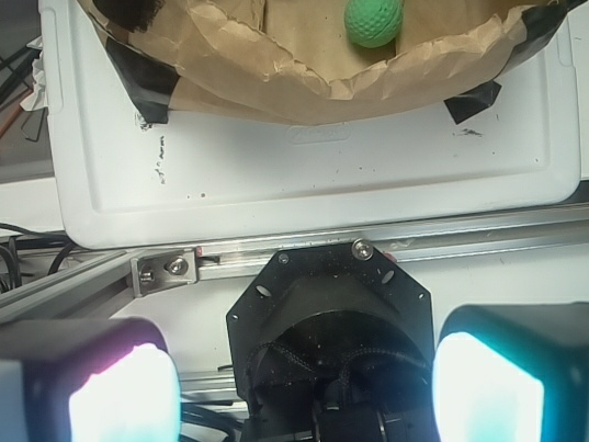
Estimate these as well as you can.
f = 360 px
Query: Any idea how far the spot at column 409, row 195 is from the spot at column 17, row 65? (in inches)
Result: 13.9
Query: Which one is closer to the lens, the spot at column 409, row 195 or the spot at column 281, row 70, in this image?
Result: spot at column 281, row 70
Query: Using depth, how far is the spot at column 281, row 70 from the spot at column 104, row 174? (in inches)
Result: 8.1
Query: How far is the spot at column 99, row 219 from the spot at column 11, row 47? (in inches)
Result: 7.3
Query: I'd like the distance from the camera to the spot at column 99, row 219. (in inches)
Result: 10.7
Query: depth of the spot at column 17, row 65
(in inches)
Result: 11.6
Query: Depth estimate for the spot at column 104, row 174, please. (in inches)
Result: 10.8
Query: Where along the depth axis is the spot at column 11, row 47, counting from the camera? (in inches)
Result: 11.5
